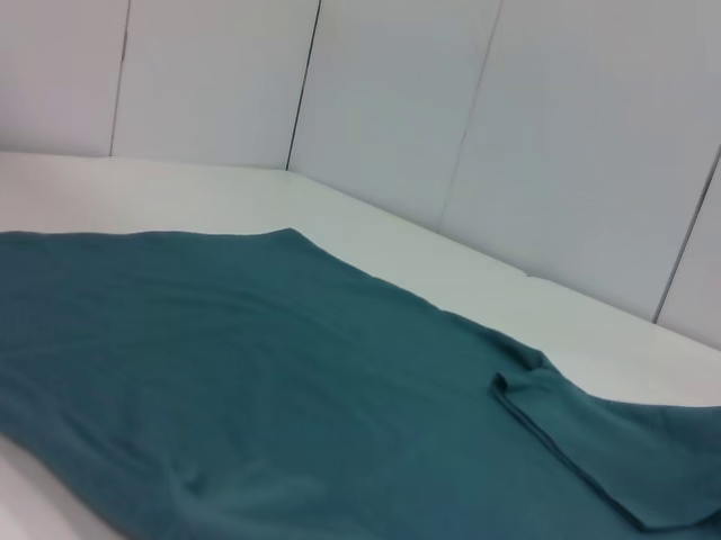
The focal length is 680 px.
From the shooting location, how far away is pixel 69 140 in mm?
1058

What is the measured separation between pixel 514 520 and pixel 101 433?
24.6 centimetres

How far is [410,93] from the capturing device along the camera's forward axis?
3.880 ft

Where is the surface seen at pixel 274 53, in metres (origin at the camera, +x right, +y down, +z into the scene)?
(-0.143, -0.403, 1.257)

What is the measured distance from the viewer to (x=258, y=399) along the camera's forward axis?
475 millimetres

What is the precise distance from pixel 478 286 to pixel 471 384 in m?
0.331

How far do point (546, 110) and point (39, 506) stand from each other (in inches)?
34.98

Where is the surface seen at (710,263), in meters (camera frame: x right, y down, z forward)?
(0.453, -0.013, 0.878)

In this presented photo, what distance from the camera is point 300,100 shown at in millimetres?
1346

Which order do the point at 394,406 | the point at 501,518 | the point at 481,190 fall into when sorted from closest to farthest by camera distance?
the point at 501,518, the point at 394,406, the point at 481,190

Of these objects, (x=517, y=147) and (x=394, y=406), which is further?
(x=517, y=147)

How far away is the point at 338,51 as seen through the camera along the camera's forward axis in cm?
127.6

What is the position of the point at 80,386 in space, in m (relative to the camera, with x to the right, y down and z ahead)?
(-0.173, 0.072, 0.441)

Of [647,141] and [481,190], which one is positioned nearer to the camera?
[647,141]

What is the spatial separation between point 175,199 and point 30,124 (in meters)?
0.256

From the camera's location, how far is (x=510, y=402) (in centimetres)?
56.2

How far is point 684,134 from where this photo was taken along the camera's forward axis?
2.930 feet

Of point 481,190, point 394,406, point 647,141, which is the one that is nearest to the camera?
point 394,406

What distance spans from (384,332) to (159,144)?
682 millimetres

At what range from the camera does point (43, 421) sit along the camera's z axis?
39.9 cm

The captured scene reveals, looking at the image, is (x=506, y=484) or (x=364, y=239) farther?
(x=364, y=239)

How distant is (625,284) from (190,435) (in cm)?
72.3

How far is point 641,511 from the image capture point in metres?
0.451
